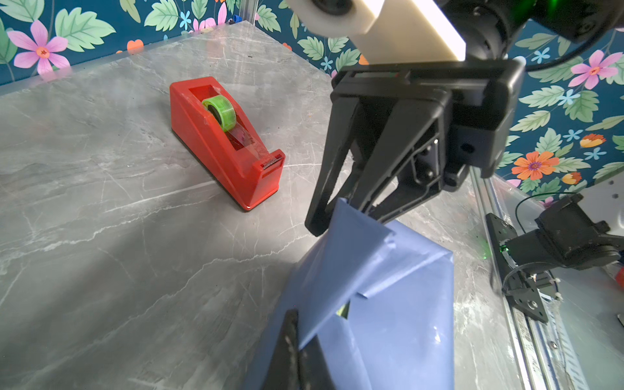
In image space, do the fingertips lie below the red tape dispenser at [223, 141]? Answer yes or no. Yes
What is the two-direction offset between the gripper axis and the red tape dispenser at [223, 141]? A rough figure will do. Left: 8 centimeters; up: 3 centimeters
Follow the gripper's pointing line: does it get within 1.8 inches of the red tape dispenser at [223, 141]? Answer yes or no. No
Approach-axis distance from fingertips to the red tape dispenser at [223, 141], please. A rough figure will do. About 18 centimeters
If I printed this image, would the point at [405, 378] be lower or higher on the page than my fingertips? Lower
